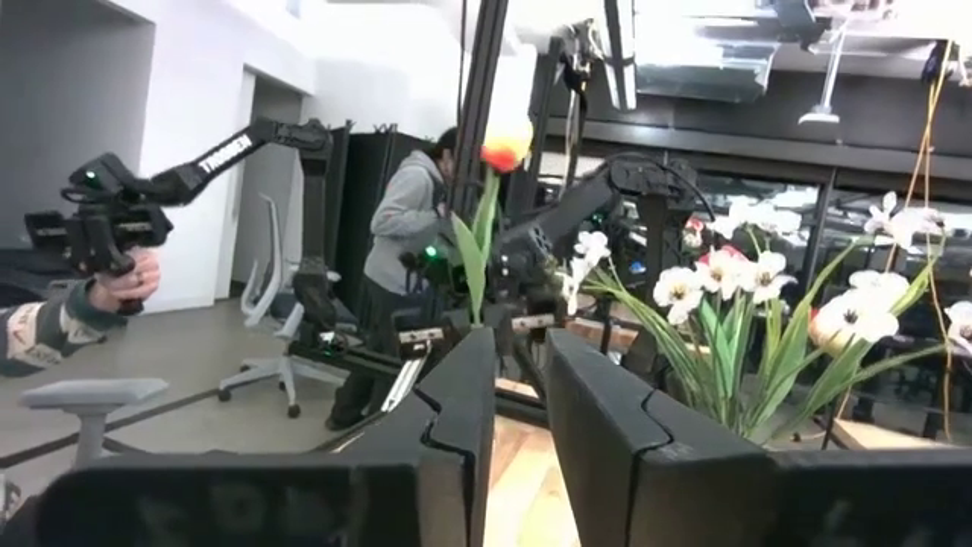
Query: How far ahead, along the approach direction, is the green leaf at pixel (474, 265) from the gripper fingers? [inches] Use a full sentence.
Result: Depth-wise, along the approach, the green leaf at pixel (474, 265) lies in front of the fingers by 15.3 inches.
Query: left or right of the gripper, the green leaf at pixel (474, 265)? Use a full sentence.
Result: Relative to my fingers, the green leaf at pixel (474, 265) is on my left.
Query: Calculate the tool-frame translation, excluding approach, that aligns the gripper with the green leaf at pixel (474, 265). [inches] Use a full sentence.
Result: To center the green leaf at pixel (474, 265) on the tool axis, the gripper moves 0.8 inches to the left and 4.8 inches down.
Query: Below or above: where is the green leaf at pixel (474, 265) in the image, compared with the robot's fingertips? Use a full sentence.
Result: In the image, the green leaf at pixel (474, 265) is above the robot's fingertips.
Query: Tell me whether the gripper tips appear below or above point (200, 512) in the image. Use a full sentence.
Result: The gripper tips appear above point (200, 512) in the image.
